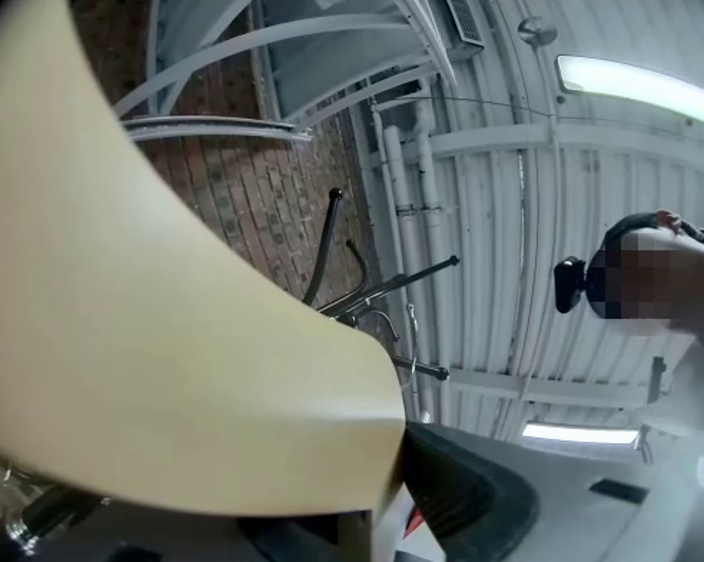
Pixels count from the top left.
distance from camera to the surface at column 491, row 196? Answer in a sentence.
I'd say 129 centimetres.

For this image, is the camera closer to the surface at column 485, row 292 or not, when compared with the surface at column 409, row 242?
No.

Is the surface at column 378, row 268 less than 310 centimetres from the camera?
Yes.

